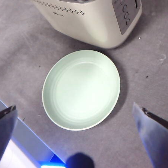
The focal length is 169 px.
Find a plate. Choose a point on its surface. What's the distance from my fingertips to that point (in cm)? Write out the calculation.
Where the fingertips would meet: pixel (76, 110), depth ≈ 13.4 cm
Plate: pixel (81, 89), depth ≈ 41.4 cm
Ahead = object depth - fingertip depth = 41.4 - 13.4 = 28.0 cm
Right of the fingertips ≈ 1.2 cm
Down from the fingertips ≈ 0.3 cm
Total distance = sqrt(ahead^2 + right^2 + down^2) = sqrt(28.0^2 + 1.2^2 + 0.3^2) = 28.0 cm
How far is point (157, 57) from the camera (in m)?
0.371
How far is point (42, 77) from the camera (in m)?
0.488
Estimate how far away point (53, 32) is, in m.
0.539
